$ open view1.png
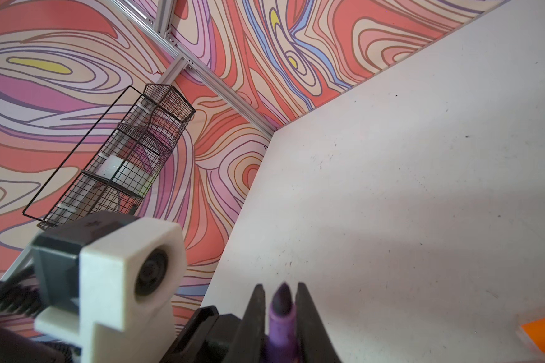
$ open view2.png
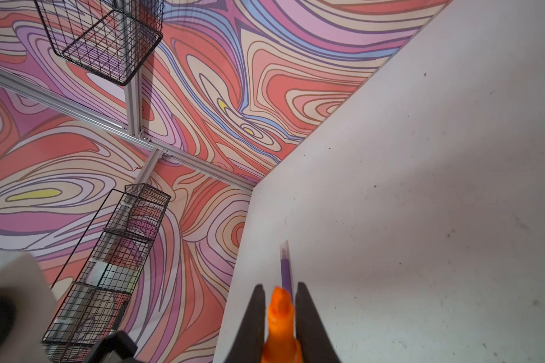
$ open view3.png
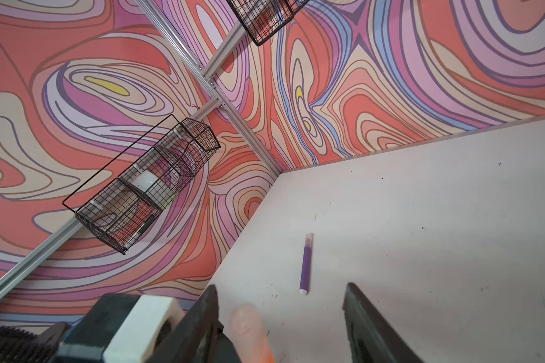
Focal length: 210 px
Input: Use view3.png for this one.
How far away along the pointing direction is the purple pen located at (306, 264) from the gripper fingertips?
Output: 254 mm
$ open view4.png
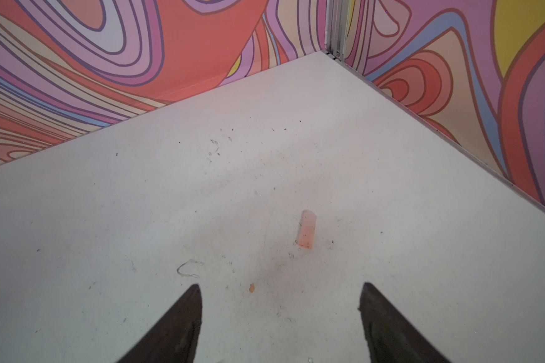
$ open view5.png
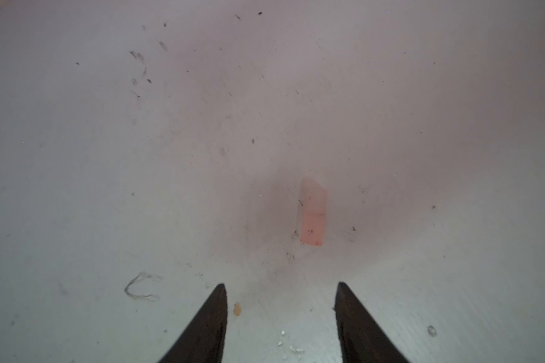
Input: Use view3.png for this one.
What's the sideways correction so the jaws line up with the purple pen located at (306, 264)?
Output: right 64 mm
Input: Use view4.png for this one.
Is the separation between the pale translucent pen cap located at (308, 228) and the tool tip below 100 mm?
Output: no
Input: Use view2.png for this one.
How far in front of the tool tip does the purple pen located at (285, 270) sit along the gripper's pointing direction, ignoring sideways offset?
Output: 217 mm
